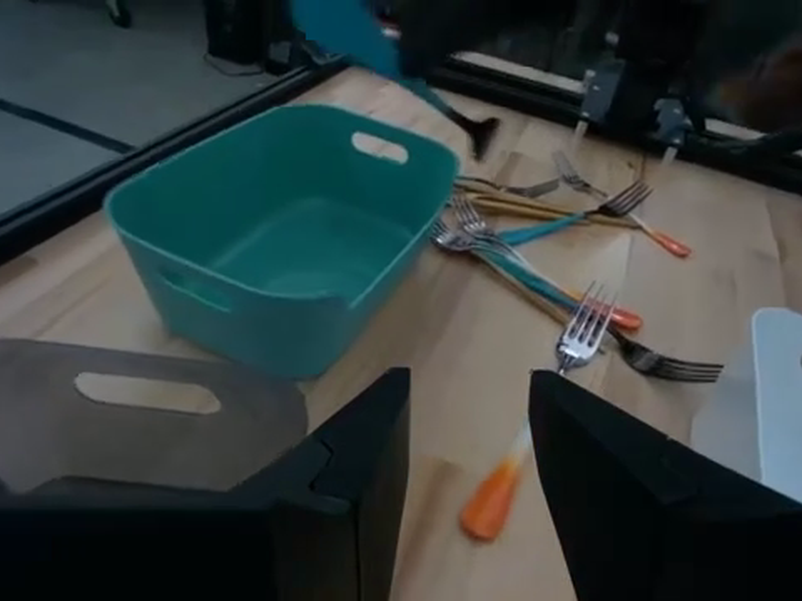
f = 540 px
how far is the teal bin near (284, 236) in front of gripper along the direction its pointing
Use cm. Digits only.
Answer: 30.4
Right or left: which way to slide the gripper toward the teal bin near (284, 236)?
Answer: left
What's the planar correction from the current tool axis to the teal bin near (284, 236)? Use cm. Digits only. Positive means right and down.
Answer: [-12.0, 3.5]
